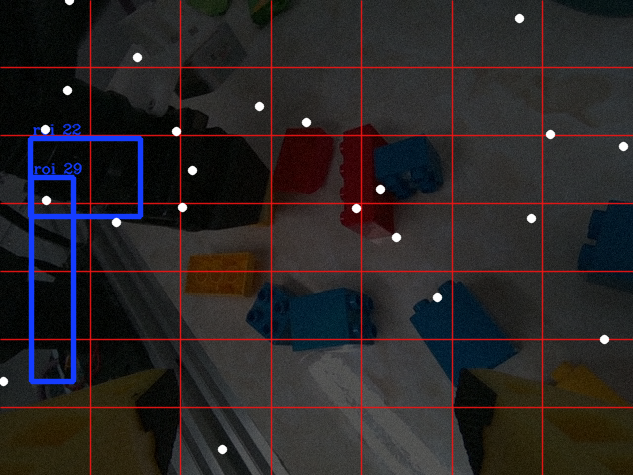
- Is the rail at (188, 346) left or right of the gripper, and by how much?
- Left 10.8 centimetres
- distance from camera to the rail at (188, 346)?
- Roughly 32.6 centimetres
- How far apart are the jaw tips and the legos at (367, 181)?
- Roughly 15.4 centimetres
